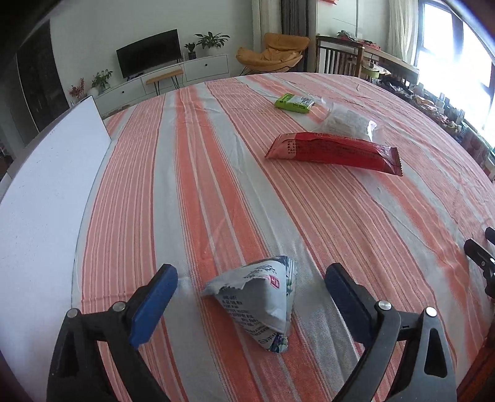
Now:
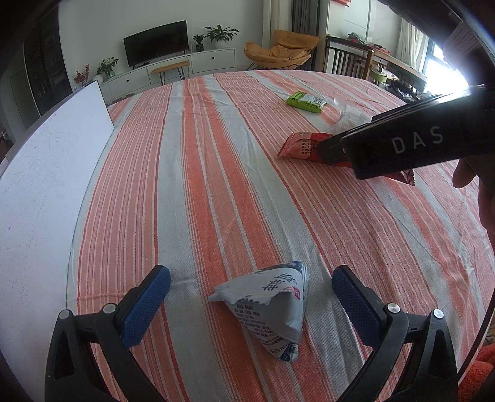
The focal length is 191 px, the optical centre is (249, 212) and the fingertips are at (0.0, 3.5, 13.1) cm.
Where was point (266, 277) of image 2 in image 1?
[249, 269]
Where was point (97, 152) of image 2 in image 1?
[96, 165]
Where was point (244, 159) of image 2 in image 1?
[233, 162]
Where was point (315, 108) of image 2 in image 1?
[302, 109]
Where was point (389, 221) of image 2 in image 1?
[378, 213]
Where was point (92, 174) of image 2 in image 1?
[92, 185]
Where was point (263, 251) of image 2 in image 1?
[251, 247]
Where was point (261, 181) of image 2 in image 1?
[249, 182]
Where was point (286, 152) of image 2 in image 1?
[273, 154]
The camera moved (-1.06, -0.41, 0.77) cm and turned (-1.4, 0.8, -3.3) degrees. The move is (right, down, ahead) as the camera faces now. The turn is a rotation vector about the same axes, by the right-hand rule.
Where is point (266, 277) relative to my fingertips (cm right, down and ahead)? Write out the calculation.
In image 1: (249, 269)
Lens distortion: small
With the camera's turn undone = (249, 269) rotated by (1.4, -0.8, 3.3) degrees = (243, 264)
Disparity in x = 243 - 266 = -23 px
Pixels from centre = 243 - 249 = -6 px
Depth = (focal length * move right - pixels from centre * move ahead) / disparity = (191 * (-1.06) - (-6) * 0.77) / (-23) = (-202.46 - (-4.62)) / (-23) = -197.84 / (-23) = 8.6 cm
Right of the camera = (x - centre x) * depth / focal length = (266 - 249) * 8.6 / 191 = 0.8 cm
Down from the camera = (y - centre y) * depth / focal length = (277 - 212) * 8.6 / 191 = 2.9 cm
Offset = (right, down, depth) - fingertips = (0.8, 2.9, 8.6) - (0.0, 3.5, 13.1) = (0.8, -0.6, -4.5) cm
Is that point where the fingertips would close? maybe
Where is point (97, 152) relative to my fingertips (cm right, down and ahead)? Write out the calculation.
In image 1: (96, 165)
Lens distortion: too large to triangulate
Depth by eye ≈ 19.1 cm
Right of the camera ≈ -21.1 cm
Down from the camera ≈ -8.3 cm
Offset = (right, down, depth) - fingertips = (-21.1, -8.3, 19.1) - (0.0, 3.5, 13.1) = (-21.1, -11.8, 6.0) cm
Is that point where the fingertips would close? no
